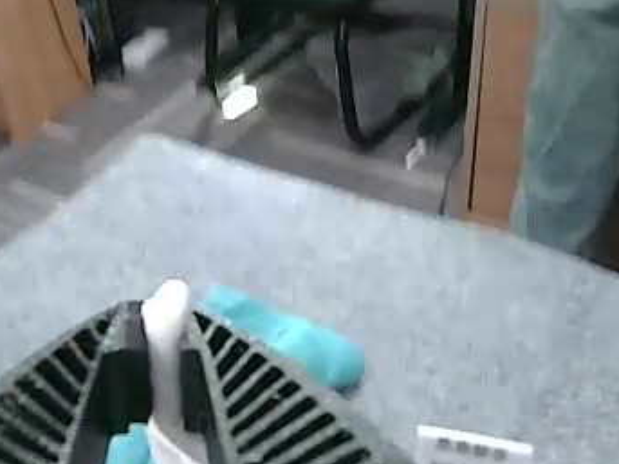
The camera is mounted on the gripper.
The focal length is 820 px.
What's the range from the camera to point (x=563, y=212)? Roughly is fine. Close to 117 centimeters.
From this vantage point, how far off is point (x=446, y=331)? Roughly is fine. That's 56 centimeters.
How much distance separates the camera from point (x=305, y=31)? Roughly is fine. 246 centimeters, roughly.
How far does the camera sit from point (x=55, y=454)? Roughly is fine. Around 9 centimeters.
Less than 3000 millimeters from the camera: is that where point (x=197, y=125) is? Yes.
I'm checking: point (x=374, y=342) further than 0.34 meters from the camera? Yes.
